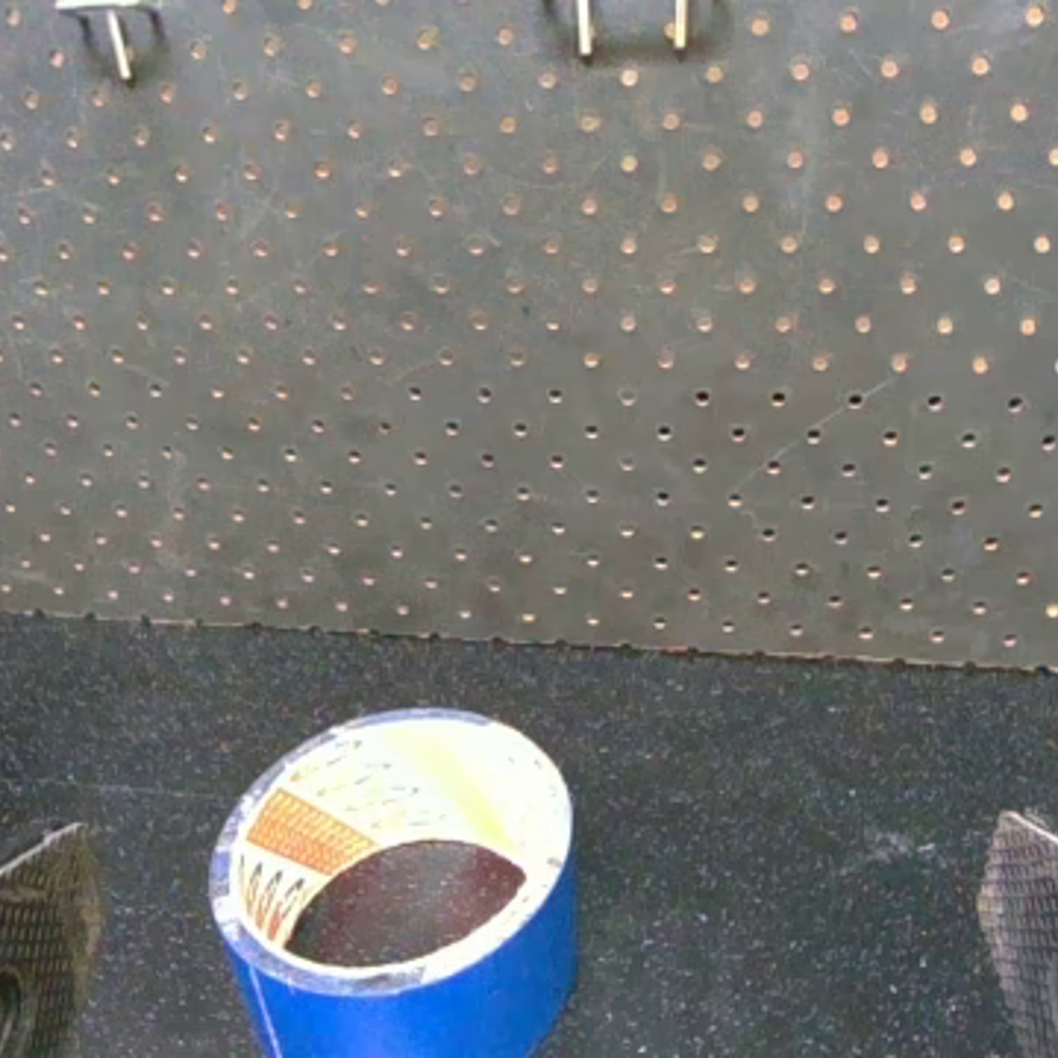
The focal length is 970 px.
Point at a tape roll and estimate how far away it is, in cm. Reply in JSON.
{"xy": [412, 780], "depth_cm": 28.1}
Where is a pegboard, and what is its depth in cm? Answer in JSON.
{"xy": [894, 327], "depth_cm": 31.3}
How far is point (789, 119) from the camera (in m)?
0.292
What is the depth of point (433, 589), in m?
0.388
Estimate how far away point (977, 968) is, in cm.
25.6
